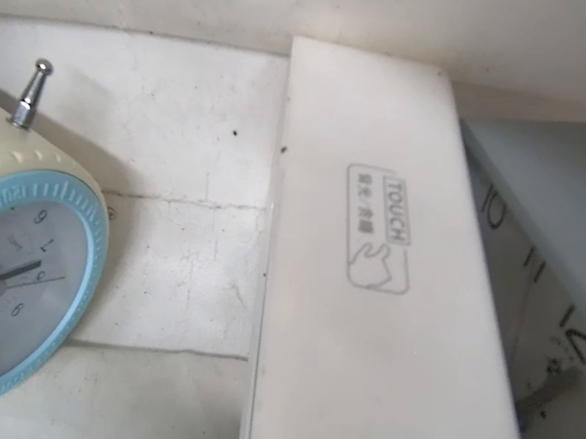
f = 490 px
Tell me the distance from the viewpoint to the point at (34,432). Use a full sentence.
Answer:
The point at (34,432) appears at a camera distance of 15.7 centimeters.
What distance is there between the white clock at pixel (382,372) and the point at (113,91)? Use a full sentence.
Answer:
The distance from the white clock at pixel (382,372) to the point at (113,91) is 12.2 centimeters.
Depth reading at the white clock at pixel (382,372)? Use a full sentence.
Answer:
From the look of it, the white clock at pixel (382,372) is 8.1 centimeters from the camera.
